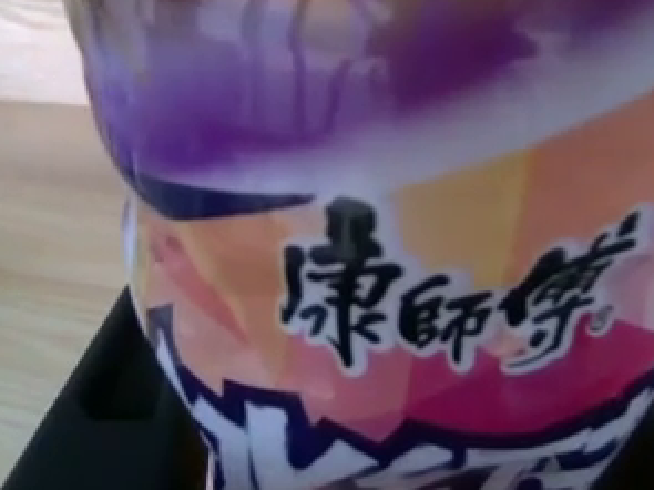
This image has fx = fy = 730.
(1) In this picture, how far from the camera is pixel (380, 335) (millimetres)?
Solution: roughly 62 millimetres
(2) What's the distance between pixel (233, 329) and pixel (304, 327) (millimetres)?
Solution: roughly 7 millimetres
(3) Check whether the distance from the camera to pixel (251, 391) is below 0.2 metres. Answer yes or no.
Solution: yes
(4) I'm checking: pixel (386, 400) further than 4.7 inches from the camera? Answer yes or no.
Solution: no
